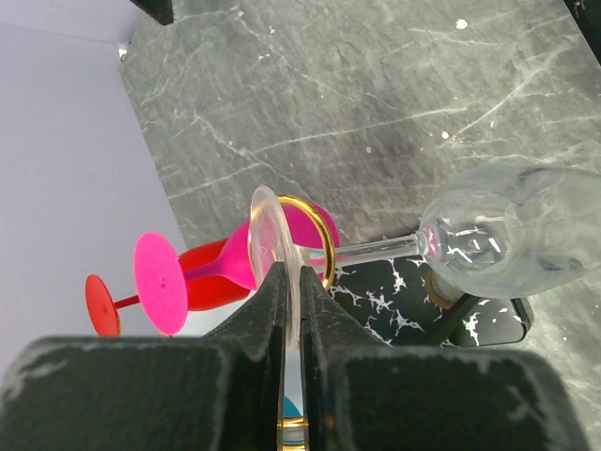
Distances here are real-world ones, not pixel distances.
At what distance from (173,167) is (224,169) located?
17.1cm

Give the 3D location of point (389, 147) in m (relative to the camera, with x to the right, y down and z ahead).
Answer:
(0.106, -0.094, 0.433)

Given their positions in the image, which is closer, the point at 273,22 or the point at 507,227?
the point at 507,227

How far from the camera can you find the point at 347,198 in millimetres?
486

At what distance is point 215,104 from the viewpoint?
2.057 feet

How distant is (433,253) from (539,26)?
0.902 ft

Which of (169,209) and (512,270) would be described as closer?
(512,270)

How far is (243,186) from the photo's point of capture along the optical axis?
0.621 metres

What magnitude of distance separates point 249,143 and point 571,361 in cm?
49.5

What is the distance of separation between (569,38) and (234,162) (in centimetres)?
46.5

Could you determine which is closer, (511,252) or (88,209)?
(511,252)

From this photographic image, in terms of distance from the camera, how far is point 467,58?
360 mm

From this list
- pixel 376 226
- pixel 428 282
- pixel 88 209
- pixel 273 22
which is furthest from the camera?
pixel 88 209

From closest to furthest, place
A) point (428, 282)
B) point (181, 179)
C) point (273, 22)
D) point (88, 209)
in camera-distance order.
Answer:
point (428, 282)
point (273, 22)
point (88, 209)
point (181, 179)

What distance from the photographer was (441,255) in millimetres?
178

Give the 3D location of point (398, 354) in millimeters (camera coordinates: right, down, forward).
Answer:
(10, 13, 37)

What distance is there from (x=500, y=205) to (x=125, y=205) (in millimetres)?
713

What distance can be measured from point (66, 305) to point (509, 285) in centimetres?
65.1

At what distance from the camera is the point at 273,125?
1.795 ft

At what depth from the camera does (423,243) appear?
183mm

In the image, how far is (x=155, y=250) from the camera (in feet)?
0.858

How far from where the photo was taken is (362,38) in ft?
1.403

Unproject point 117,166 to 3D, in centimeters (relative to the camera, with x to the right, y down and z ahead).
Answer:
(-37.0, -12.4, 74.5)
